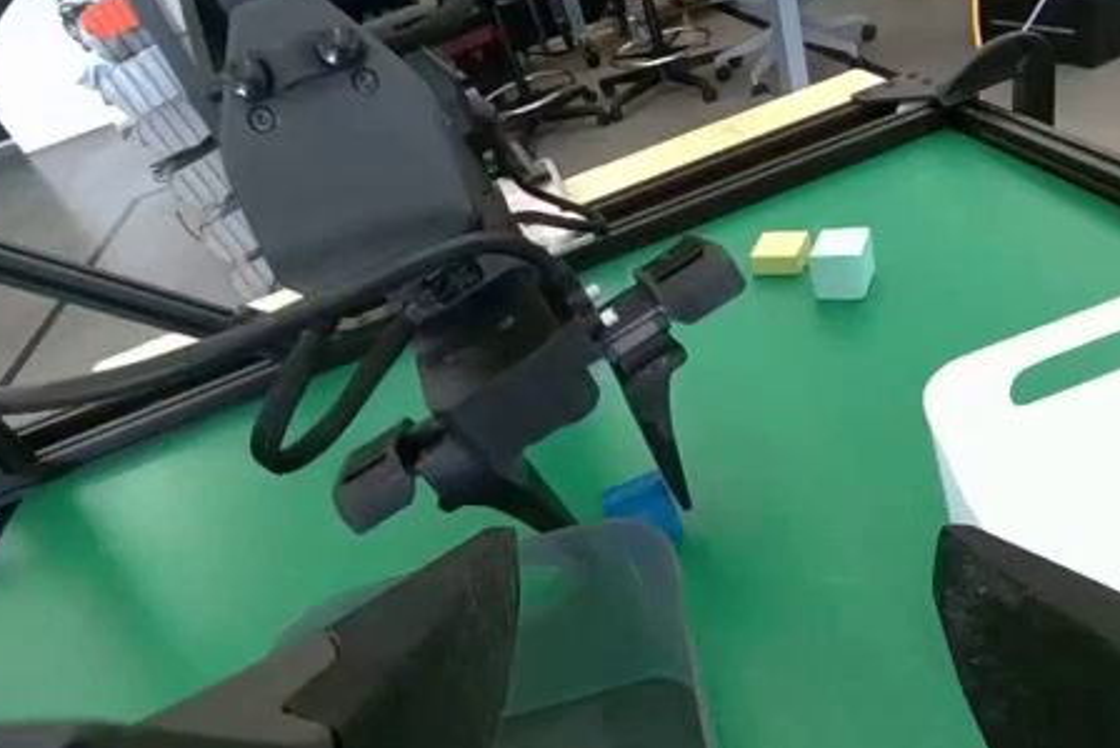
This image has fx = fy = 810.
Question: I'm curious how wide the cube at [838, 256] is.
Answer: 35 millimetres

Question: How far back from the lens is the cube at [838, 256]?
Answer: 448 millimetres

